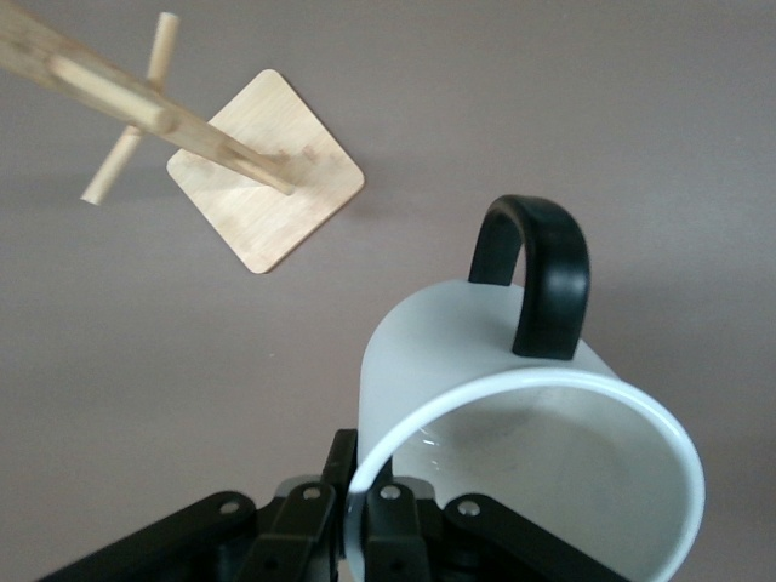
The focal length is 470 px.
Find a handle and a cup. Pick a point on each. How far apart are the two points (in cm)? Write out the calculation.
Handle: pixel (518, 221), depth ~ 12.5 cm
Cup: pixel (531, 424), depth ~ 19.5 cm
Difference in the image plane ~ 7.8 cm
Depth difference = 19.5 - 12.5 = 7.0 cm
Distance = sqrt(difference in the image plane**2 + depth difference**2) = sqrt(7.8**2 + 7.0**2) = 10.5 cm
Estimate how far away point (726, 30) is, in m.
0.465
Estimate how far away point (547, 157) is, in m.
0.487
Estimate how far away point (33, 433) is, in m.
0.555
